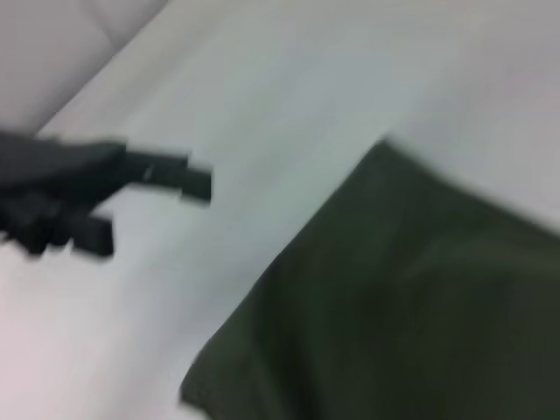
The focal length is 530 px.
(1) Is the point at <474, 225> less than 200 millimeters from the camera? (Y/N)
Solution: N
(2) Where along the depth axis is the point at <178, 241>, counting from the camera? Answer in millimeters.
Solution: Its depth is about 506 millimeters.
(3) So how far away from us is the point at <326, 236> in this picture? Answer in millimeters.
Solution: It's about 423 millimeters away.
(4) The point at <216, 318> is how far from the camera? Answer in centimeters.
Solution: Somewhere near 43.3 centimeters.
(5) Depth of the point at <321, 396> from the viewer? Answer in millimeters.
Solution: Roughly 354 millimeters from the viewpoint.
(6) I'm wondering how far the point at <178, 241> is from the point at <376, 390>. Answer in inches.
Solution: 9.7 inches
